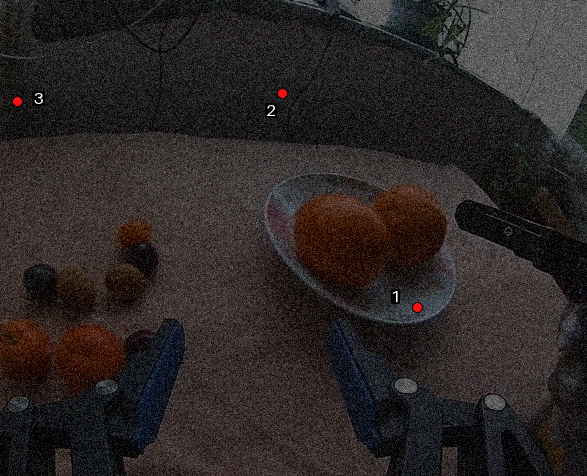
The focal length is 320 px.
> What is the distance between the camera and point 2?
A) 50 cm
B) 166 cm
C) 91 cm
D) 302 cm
A
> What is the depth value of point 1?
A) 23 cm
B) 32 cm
A
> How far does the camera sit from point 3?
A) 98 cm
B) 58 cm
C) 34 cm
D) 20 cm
C
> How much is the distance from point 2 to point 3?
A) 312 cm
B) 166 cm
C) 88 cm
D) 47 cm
D
